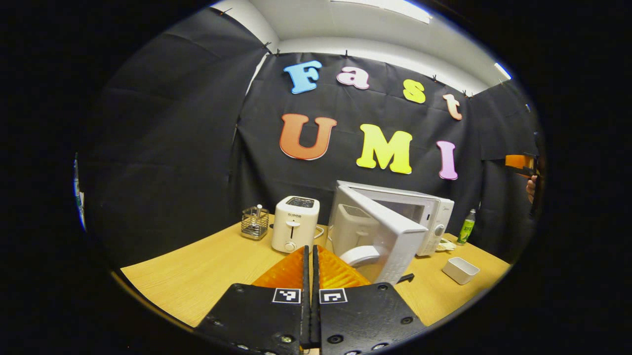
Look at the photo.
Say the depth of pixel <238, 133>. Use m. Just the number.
0.801
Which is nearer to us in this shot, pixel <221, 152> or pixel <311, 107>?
pixel <221, 152>
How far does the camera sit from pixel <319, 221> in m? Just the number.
0.811
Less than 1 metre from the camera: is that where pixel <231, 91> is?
Yes.
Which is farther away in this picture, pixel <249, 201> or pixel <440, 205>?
pixel <249, 201>
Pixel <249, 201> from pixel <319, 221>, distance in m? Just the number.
0.407
